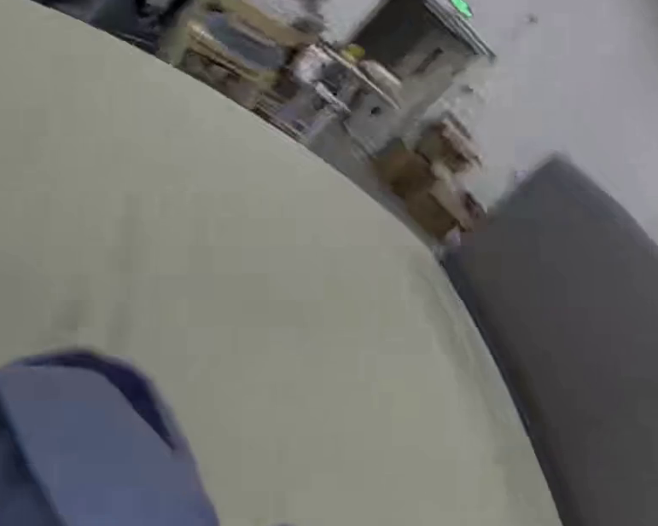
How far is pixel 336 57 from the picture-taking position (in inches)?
124.06

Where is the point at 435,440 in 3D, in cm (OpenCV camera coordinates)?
(16.3, 24.0, 66.9)

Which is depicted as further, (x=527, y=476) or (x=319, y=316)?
(x=527, y=476)

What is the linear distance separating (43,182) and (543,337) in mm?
1099

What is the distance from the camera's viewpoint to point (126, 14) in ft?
12.210

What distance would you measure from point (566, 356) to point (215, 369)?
3.066 ft

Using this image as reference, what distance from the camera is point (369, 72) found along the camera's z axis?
321.0 centimetres

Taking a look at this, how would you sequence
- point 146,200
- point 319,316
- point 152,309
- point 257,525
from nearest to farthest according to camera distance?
point 257,525
point 152,309
point 146,200
point 319,316

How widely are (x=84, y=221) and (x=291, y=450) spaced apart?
11.50 inches

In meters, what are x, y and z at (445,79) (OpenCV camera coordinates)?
(1.707, -2.539, 6.548)

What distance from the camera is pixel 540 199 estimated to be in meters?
1.373

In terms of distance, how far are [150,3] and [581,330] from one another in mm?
4247

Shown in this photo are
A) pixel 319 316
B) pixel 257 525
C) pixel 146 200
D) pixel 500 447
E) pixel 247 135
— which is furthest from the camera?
pixel 247 135

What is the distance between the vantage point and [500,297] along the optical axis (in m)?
1.305

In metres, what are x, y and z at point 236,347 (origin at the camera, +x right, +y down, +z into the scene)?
(-0.088, 0.081, 0.458)

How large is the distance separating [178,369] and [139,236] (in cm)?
16.9

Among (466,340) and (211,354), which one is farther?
(466,340)

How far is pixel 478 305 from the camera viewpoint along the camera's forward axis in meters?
1.343

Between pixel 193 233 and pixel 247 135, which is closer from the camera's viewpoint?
pixel 193 233

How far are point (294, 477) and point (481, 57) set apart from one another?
700.5 centimetres

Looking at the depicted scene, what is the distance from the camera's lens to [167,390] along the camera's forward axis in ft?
1.143

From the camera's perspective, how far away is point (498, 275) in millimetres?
1345

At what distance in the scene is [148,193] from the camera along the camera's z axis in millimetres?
559
